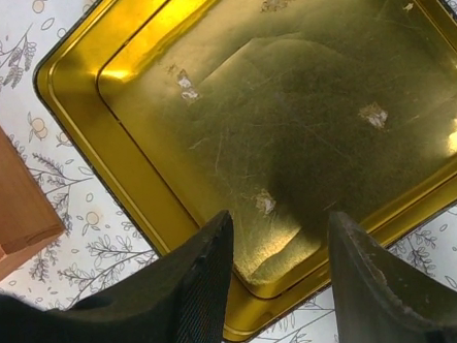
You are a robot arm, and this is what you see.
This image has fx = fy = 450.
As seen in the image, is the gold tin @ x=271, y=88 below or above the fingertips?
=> above
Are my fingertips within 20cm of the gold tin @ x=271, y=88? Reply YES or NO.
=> YES
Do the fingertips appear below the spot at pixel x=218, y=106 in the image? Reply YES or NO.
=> YES
